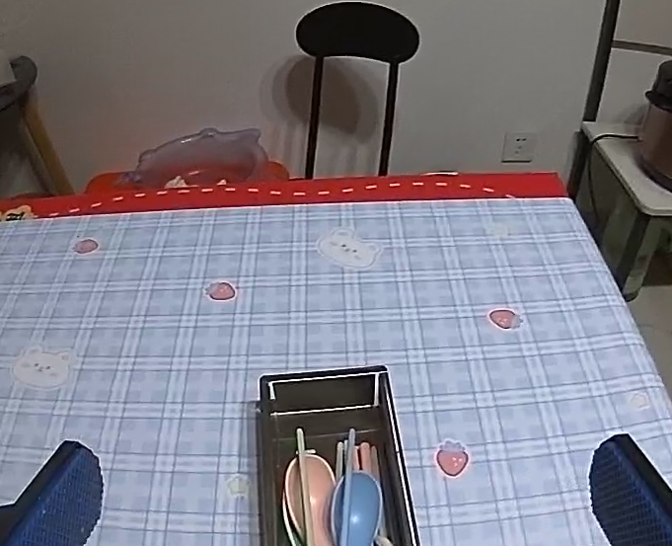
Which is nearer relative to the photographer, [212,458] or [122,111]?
[212,458]

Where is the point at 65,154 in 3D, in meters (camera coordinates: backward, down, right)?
(-1.433, -0.303, -0.695)

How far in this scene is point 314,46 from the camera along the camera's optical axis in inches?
45.63

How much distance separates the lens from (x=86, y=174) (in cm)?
147.8

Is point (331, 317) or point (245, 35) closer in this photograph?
point (331, 317)

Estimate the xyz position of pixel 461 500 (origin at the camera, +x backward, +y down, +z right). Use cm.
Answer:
(-41.4, 16.5, 9.1)

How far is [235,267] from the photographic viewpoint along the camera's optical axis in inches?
23.82

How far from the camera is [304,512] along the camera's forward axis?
0.38 meters

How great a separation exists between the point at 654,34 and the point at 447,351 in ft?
4.07

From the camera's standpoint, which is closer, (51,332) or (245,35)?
(51,332)

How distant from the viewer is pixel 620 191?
138.4 cm

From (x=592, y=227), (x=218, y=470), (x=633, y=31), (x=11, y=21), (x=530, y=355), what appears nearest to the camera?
(x=218, y=470)

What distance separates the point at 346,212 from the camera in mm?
666

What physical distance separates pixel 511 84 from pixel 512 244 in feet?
3.03

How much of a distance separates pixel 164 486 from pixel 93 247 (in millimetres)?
313

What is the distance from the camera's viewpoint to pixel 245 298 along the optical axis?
573 mm

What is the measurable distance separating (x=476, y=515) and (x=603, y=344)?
0.697 feet

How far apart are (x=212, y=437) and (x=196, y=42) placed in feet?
3.54

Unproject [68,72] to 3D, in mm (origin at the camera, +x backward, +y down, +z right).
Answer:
(-1298, -478, -641)

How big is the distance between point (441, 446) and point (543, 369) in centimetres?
12.0

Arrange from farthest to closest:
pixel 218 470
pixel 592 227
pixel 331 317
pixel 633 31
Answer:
pixel 592 227 > pixel 633 31 > pixel 331 317 > pixel 218 470

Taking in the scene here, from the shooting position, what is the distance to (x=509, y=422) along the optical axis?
0.46m

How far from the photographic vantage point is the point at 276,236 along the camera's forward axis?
2.098 ft
